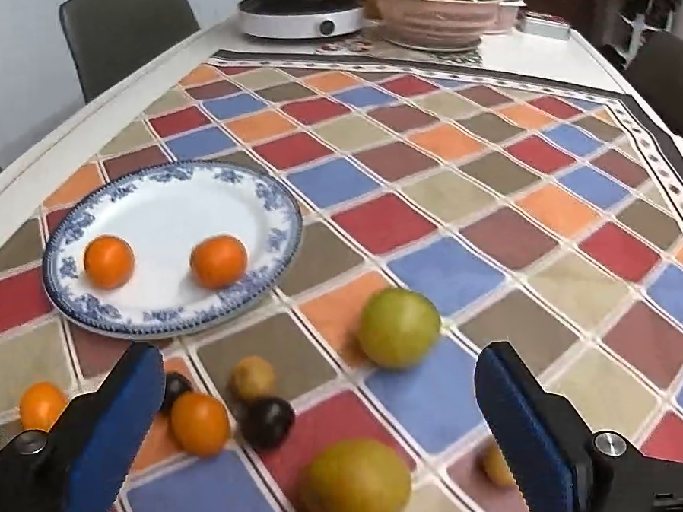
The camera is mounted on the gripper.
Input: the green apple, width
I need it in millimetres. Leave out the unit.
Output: 46
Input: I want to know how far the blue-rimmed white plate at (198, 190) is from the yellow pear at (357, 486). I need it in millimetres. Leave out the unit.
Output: 315
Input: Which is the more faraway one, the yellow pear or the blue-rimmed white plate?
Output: blue-rimmed white plate
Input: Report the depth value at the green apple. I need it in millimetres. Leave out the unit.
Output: 253
